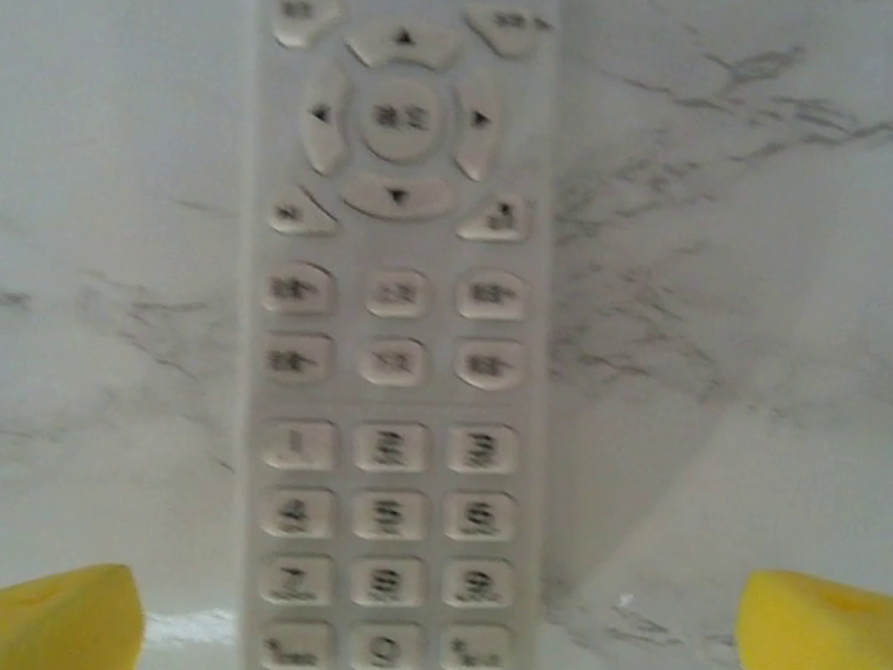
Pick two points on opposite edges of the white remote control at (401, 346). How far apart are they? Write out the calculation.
Actual size ≈ 4.7 cm
Edge pixels: (244, 344), (545, 349)
Size in the image = √((545 - 244)² + (349 - 344)²) = 301 px
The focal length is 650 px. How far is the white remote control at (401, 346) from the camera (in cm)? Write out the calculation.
Depth = focal length · actual size / size in the image = 650 · 4.7 / 301 = 10.1 cm
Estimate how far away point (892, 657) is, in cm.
6.5
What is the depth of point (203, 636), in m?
0.12
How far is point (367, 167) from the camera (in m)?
0.10
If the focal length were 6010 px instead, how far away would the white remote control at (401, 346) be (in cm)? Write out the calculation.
Depth = focal length · actual size / size in the image = 6010 · 4.7 / 301 = 93.8 cm
